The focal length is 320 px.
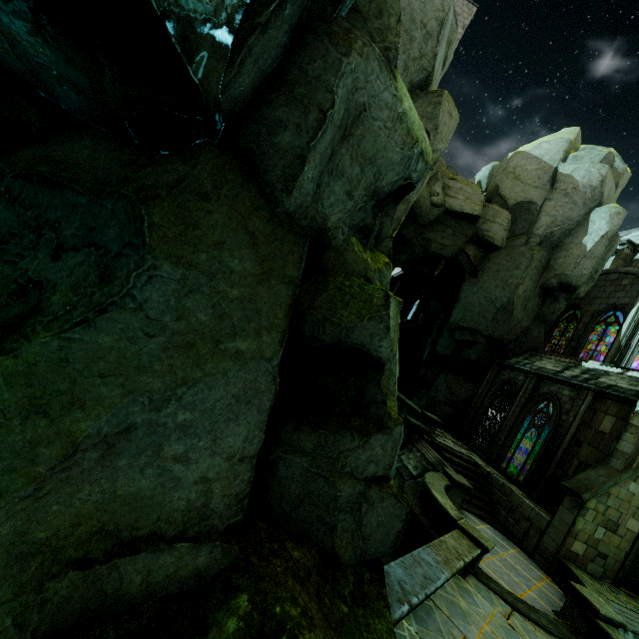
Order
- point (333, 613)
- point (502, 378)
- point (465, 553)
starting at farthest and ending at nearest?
point (502, 378), point (465, 553), point (333, 613)

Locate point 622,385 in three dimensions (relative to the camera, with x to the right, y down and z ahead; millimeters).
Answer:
(13293, 2913, 14016)

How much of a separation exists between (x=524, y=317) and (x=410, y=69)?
17.0 m

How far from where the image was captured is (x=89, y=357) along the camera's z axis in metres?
3.00

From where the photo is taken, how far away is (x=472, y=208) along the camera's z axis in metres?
20.1

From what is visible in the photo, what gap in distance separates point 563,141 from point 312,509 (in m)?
29.4

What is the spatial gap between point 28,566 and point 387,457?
4153 millimetres

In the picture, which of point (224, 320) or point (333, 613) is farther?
point (333, 613)

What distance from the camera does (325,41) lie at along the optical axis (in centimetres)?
422

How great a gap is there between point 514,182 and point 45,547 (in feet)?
92.8

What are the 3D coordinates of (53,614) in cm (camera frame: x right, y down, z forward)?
(-220, 243, 264)

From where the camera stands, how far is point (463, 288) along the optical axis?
22.4 metres

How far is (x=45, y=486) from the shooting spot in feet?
8.79

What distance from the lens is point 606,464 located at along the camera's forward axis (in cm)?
1204

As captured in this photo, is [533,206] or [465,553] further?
[533,206]

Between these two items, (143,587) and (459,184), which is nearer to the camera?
(143,587)

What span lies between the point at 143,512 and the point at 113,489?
408mm

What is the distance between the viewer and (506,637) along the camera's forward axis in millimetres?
6754

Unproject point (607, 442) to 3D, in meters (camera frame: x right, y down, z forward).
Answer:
(11.78, 5.04, 13.06)

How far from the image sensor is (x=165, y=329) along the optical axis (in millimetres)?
3340

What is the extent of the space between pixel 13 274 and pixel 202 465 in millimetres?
2891

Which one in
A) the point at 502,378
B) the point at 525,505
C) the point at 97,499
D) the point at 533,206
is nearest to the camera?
the point at 97,499

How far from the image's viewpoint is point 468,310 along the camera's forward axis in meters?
21.8
